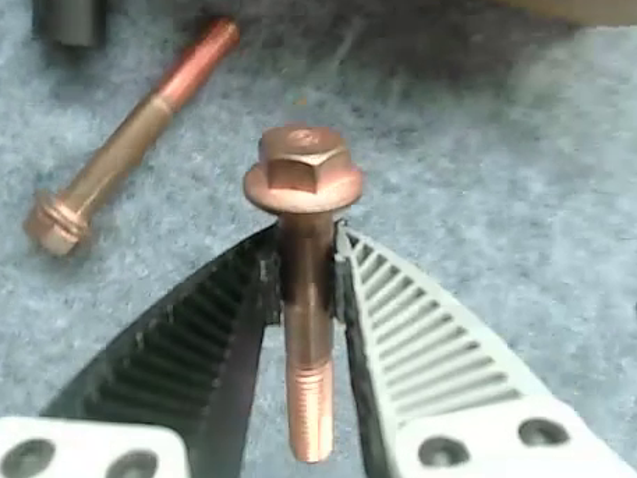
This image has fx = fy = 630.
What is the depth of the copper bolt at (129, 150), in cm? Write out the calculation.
Physical size ≈ 6.5 cm
Edge pixels: (36, 241), (217, 65)
Apparent size = √((217 − 36)² + (241 − 65)²) = 252 px
Distance = focal length × physical size ÷ apparent size = 630 × 6.5 ÷ 252 = 16.2 cm
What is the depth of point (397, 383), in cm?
8.8
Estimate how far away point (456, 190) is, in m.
0.204
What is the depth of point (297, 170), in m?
0.104
